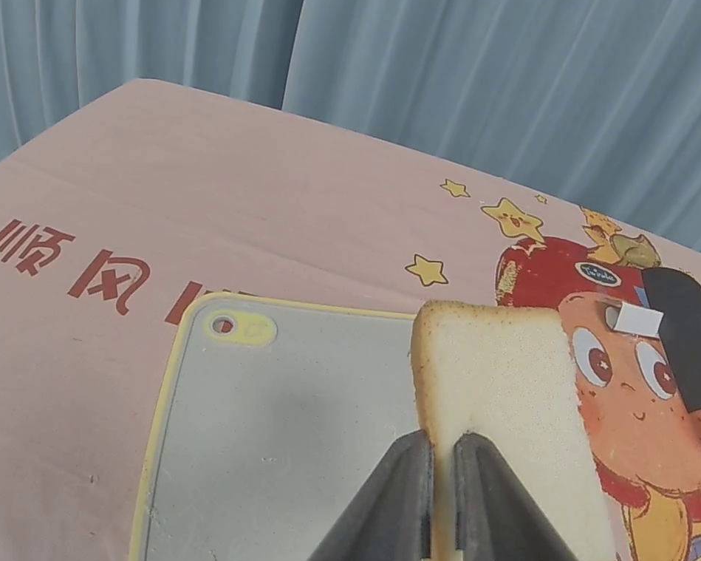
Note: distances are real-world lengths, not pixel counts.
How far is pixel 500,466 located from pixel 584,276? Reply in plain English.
Going straight from pixel 500,466 to pixel 584,276 covers 38.6 centimetres.

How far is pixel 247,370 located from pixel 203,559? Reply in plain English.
Pixel 247,370 and pixel 203,559 are 10.6 centimetres apart.

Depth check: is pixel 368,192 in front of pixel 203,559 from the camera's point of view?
no

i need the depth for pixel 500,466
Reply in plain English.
Pixel 500,466 lies at roughly 7.0 centimetres from the camera.

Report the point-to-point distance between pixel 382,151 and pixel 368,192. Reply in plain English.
The 3D distance between pixel 382,151 and pixel 368,192 comes to 10.5 centimetres.

